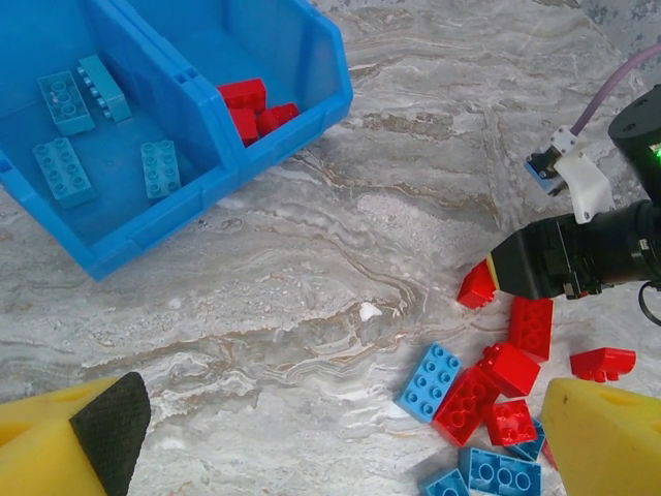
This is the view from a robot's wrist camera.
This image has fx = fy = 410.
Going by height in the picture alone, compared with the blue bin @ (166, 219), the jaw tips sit lower.
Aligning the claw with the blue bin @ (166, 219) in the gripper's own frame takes 15 cm left and 6 cm down.
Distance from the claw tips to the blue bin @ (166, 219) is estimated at 30 cm.
